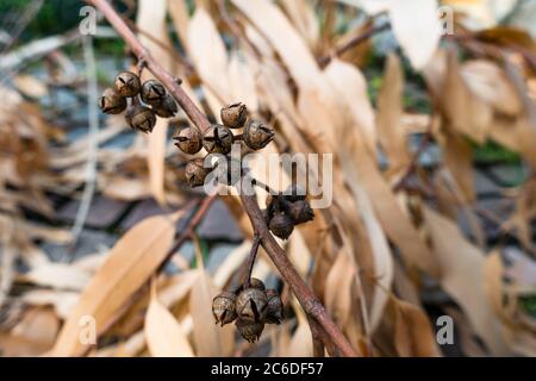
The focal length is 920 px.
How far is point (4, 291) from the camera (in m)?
0.398
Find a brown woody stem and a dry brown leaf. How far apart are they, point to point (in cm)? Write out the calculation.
Brown woody stem: pixel (251, 260), depth ~ 18.6 cm
Dry brown leaf: pixel (465, 279), depth ~ 36.7 cm
Difference across the image ~ 8.4 cm
Depth difference = 36.7 - 18.6 = 18.1 cm
Straight-line distance = sqrt(difference across the image**2 + depth difference**2) = sqrt(8.4**2 + 18.1**2) = 20.0 cm
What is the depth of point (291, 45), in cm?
35.2
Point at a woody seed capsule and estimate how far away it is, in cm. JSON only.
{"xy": [251, 305], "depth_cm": 18.2}
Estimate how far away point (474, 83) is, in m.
0.437
